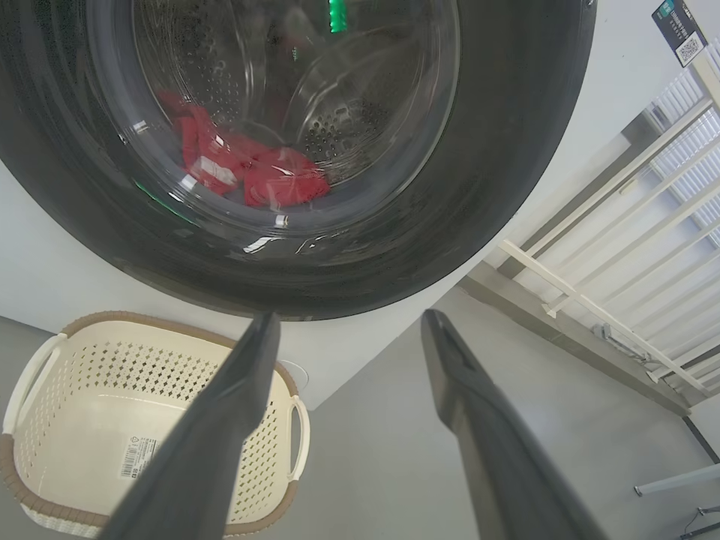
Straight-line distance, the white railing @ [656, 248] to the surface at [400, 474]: 1.79 metres.
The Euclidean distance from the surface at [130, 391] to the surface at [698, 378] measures 3.35 metres.
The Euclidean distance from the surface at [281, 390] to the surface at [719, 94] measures 1.80 metres.
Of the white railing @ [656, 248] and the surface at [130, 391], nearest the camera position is the surface at [130, 391].
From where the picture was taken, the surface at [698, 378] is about 2.44 metres away.
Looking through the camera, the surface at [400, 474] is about 0.71 metres away.
